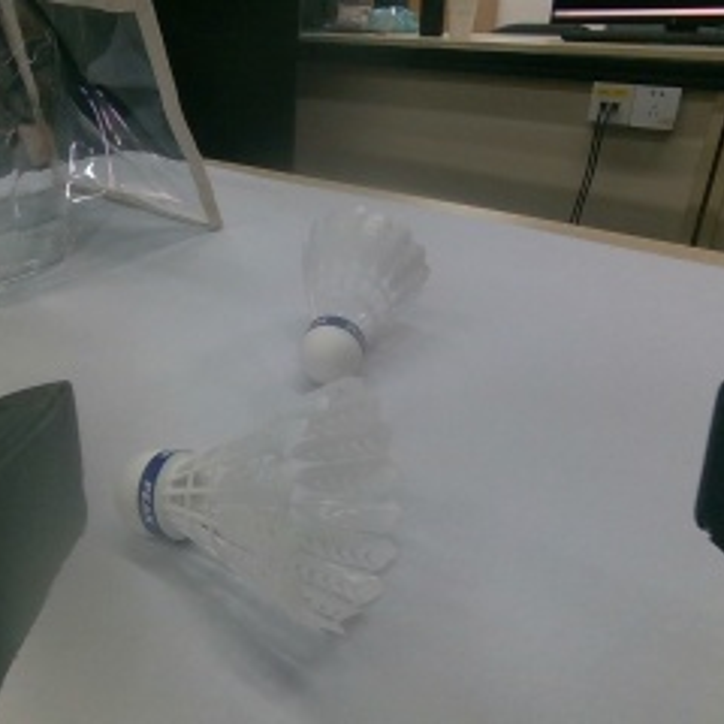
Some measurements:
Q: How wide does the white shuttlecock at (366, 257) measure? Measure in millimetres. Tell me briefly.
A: The white shuttlecock at (366, 257) is roughly 45 mm across.
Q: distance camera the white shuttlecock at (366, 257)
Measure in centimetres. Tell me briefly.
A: The white shuttlecock at (366, 257) lies at roughly 28.9 cm from the camera.
